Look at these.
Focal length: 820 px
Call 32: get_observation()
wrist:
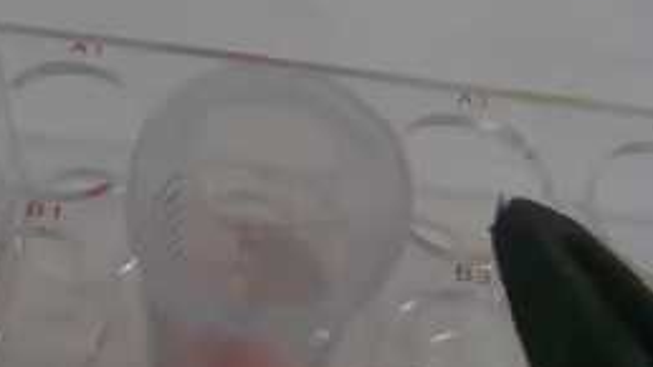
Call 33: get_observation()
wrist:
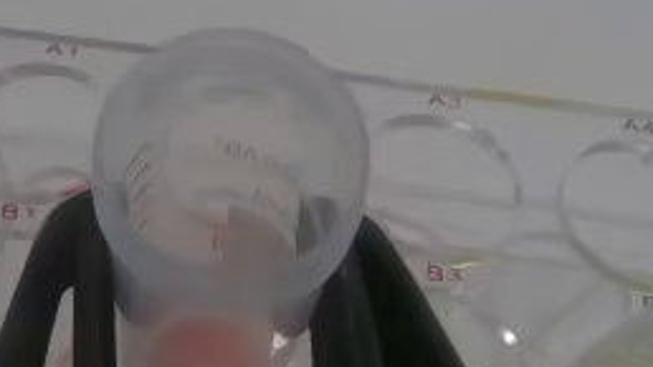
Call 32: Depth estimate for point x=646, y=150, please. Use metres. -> 0.260
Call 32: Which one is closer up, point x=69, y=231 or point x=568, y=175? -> point x=69, y=231
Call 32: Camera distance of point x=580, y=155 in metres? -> 0.255
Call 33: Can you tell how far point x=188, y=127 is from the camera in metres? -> 0.111
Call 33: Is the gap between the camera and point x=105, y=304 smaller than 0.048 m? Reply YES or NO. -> NO
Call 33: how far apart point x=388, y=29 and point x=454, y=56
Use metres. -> 0.022
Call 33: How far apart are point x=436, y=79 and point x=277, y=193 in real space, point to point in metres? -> 0.154
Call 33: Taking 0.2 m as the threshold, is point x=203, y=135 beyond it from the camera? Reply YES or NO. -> NO
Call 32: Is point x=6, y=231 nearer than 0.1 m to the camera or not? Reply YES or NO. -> NO
